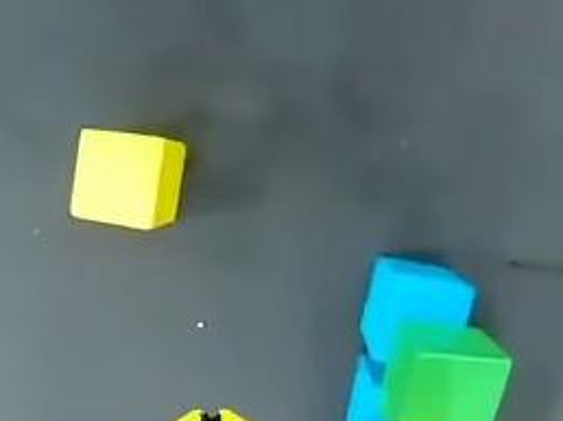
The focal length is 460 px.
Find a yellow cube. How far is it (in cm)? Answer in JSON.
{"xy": [129, 175], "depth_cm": 14.6}
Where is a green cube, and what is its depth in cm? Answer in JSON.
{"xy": [448, 374], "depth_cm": 11.0}
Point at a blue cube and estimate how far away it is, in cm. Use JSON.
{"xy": [411, 291], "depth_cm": 13.7}
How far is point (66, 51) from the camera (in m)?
0.174
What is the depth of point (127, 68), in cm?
17.1
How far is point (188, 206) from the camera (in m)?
0.176
